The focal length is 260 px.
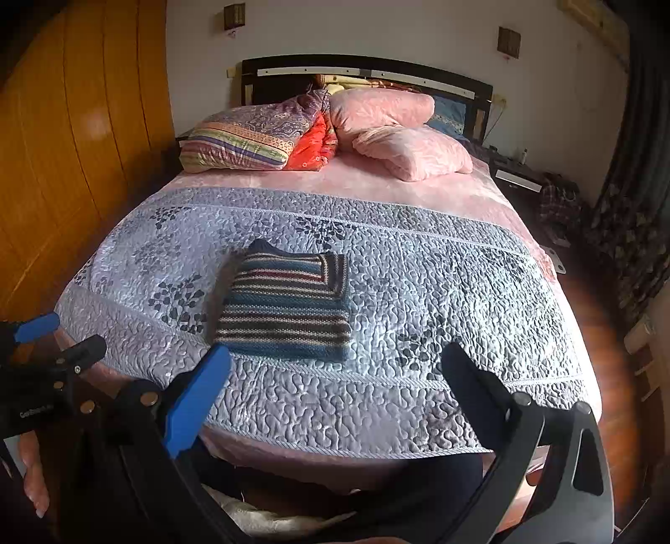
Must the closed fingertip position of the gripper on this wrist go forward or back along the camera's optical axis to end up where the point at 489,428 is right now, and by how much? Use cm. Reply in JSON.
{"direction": "back", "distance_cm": 6.2}

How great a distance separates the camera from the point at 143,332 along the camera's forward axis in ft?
1.466

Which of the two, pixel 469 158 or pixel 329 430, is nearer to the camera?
pixel 329 430

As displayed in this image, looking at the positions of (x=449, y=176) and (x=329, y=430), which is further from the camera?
(x=449, y=176)

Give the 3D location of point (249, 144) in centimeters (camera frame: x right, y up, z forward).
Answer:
(-34.2, 51.0, 88.2)

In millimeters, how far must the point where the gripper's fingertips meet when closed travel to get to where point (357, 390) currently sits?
341

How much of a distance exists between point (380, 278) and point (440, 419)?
1.165ft

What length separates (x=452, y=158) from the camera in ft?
3.411

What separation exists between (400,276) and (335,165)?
71.0cm

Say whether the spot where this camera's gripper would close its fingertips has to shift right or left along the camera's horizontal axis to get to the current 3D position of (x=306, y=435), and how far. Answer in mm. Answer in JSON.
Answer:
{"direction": "left", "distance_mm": 48}

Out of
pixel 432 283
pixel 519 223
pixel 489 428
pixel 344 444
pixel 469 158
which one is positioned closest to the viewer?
pixel 489 428

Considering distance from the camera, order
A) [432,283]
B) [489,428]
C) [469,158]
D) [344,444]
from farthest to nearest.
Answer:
[469,158]
[432,283]
[344,444]
[489,428]

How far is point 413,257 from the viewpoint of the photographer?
676 mm

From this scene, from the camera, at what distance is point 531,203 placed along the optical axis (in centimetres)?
156.2

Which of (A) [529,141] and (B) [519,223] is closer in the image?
(B) [519,223]

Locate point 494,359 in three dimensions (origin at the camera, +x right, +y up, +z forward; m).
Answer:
(0.346, -0.187, 0.459)

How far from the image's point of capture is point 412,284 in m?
0.606

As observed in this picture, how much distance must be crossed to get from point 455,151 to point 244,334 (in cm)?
119.8

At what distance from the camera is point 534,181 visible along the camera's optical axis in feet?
4.647

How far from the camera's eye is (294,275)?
52.5 cm

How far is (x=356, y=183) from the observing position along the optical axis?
979mm

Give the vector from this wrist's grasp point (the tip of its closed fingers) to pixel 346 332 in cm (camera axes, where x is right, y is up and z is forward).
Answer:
(1.7, -6.7, 31.6)

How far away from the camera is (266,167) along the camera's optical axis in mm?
938

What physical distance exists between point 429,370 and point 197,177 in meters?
1.184

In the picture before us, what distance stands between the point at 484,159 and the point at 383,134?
2.829ft

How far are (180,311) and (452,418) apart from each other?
0.603m

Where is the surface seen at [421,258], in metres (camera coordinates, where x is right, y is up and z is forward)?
(0.235, 0.041, 0.674)
